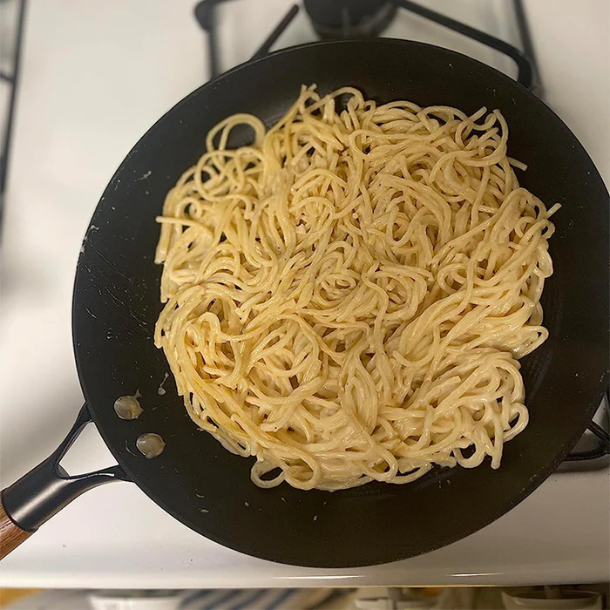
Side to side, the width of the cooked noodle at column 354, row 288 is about 22 centimeters.
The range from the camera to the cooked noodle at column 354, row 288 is 49 centimeters.
